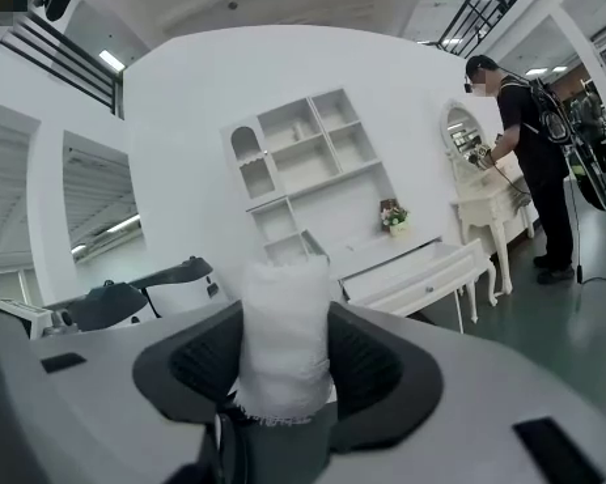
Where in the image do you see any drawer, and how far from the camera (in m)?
422,277, 0.7 m
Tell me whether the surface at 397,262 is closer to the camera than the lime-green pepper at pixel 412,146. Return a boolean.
The camera can't see the lime-green pepper from here.
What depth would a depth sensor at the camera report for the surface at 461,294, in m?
From where the picture was taken, the surface at 461,294 is about 1.4 m away.
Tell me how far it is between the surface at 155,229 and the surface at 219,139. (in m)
Taking depth into account, the surface at 155,229 and the surface at 219,139 are 1.0 m apart.
